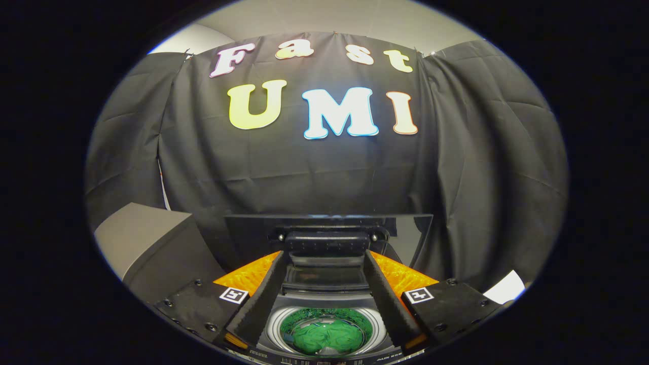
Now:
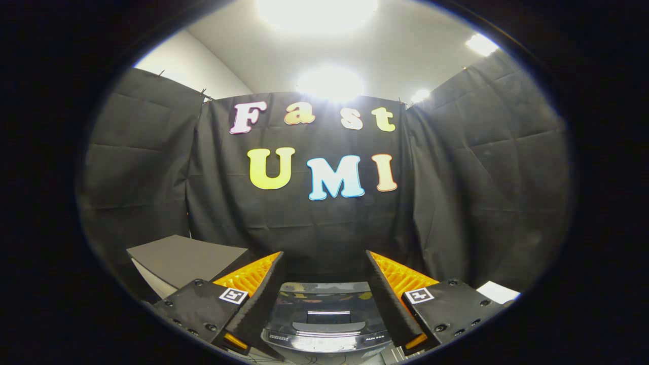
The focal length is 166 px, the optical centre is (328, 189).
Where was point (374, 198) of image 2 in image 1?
[390, 142]
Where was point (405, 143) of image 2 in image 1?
[425, 87]
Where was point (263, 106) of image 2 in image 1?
[251, 47]
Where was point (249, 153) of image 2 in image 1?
[230, 91]
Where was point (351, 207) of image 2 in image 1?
[361, 150]
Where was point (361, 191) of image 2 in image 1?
[374, 129]
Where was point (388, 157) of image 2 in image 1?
[406, 96]
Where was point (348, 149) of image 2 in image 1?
[356, 82]
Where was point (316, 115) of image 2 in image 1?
[315, 49]
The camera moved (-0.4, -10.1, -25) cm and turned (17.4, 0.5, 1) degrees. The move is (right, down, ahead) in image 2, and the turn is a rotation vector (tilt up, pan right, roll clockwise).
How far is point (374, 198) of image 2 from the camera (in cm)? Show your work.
Same point in image 1: (390, 142)
Lens distortion: too large to triangulate
Depth by eye ≈ 108.8 cm
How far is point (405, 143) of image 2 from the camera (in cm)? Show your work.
Same point in image 1: (425, 87)
Lens distortion: too large to triangulate
Depth by eye ≈ 115.7 cm
